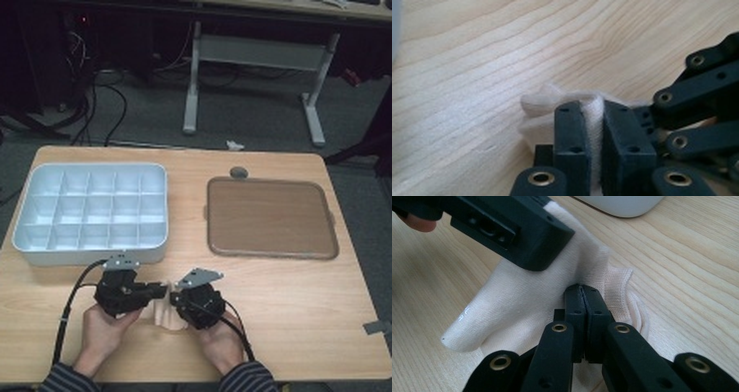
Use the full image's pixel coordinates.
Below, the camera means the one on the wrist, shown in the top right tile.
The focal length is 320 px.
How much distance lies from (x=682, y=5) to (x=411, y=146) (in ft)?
0.853

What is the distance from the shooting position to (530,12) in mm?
212

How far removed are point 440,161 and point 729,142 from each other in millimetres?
114

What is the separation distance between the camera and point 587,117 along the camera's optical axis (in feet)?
0.298

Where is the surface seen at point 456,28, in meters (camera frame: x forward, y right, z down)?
(0.180, -0.062, -0.039)

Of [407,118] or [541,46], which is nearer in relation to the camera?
[407,118]

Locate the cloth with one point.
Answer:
(548,98)

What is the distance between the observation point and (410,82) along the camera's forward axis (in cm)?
15.1

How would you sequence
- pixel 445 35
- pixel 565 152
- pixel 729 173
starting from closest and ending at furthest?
pixel 565 152 < pixel 729 173 < pixel 445 35

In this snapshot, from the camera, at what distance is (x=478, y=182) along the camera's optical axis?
137mm

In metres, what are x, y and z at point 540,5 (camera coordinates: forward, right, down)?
(0.220, -0.017, -0.063)

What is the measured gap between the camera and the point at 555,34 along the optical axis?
209 millimetres

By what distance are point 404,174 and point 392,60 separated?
5.9cm

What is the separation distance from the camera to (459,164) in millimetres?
138

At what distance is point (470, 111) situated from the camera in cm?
15.5

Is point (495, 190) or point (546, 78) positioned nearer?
point (495, 190)

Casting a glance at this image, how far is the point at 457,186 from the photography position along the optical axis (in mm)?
132

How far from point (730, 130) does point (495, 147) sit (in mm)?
98
